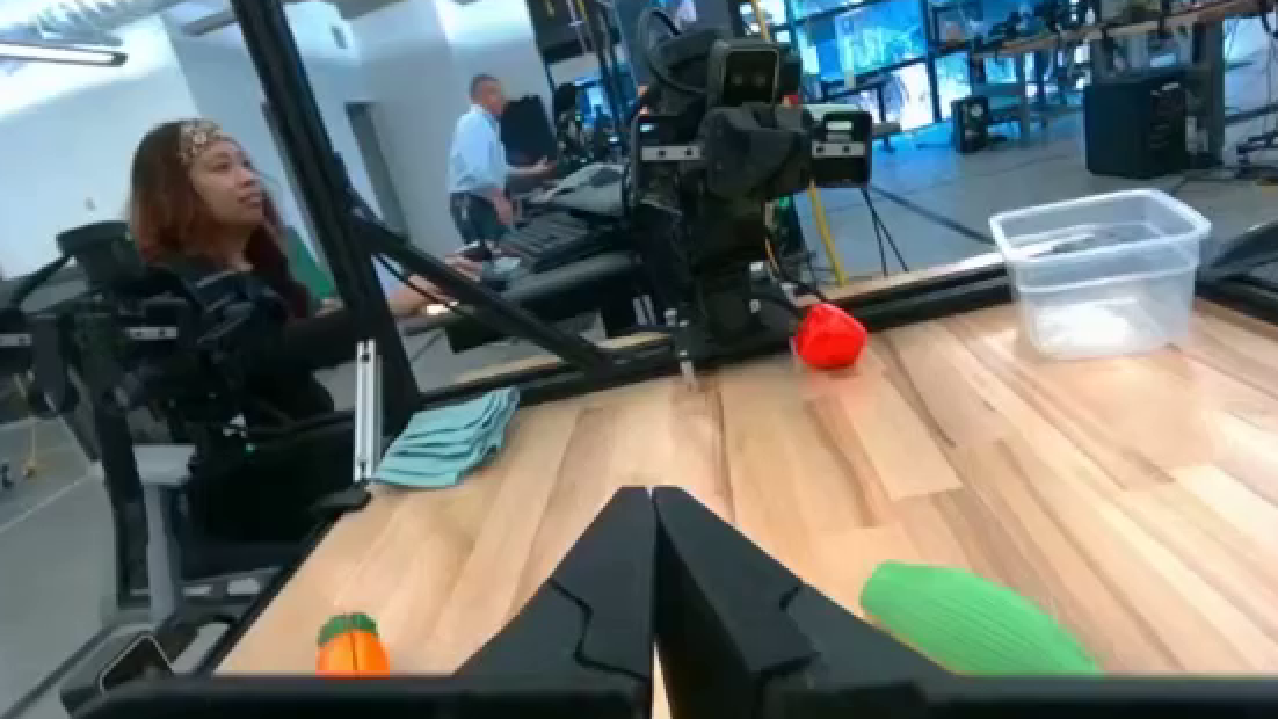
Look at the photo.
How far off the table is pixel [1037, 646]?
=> around 3.8 cm
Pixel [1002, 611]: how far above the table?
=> around 4.3 cm
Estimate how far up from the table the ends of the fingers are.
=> around 19.5 cm
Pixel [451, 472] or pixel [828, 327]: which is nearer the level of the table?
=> pixel [451, 472]
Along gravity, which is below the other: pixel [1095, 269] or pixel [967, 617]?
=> pixel [967, 617]
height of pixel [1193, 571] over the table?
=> around 0.0 cm
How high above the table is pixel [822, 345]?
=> around 2.3 cm
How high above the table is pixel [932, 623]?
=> around 4.1 cm
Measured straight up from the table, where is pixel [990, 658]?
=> around 3.7 cm
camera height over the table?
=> around 25.0 cm
